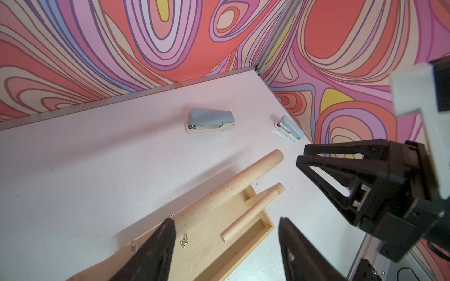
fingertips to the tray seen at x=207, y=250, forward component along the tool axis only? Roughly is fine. approx. 6 inches
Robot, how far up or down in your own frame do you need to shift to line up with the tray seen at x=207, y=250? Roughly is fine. down 11 inches
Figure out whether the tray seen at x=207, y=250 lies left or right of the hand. left
